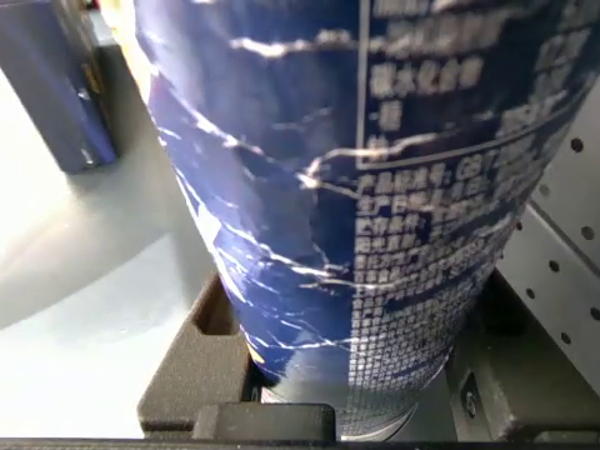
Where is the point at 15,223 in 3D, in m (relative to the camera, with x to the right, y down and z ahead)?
(-0.178, -0.001, 0.262)

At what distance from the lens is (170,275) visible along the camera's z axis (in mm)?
237

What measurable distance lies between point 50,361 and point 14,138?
0.19 meters

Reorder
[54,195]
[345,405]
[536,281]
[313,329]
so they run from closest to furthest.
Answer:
[313,329], [345,405], [536,281], [54,195]

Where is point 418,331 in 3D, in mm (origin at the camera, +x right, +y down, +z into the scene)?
(20, 18, 68)

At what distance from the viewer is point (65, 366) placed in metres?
0.20

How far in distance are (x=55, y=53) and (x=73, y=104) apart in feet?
0.10

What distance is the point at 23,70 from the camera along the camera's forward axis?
0.710 feet

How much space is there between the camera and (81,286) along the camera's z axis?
23.3 centimetres

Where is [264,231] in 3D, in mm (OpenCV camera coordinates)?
(-4, 1, 50)

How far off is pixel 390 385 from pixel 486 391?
18 millimetres

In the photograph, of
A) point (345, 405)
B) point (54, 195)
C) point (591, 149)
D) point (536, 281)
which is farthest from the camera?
point (54, 195)

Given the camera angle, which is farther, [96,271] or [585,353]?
[96,271]

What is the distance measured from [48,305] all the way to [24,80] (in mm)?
121

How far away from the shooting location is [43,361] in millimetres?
207

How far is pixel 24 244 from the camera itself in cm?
25.2

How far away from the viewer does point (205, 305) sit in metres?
0.10

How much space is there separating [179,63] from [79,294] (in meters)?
0.23

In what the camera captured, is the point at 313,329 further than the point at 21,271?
No

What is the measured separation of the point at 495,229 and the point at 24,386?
0.749 ft

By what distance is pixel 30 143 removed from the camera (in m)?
0.31

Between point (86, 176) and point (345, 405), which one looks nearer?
point (345, 405)

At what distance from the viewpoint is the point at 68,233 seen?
0.844 ft
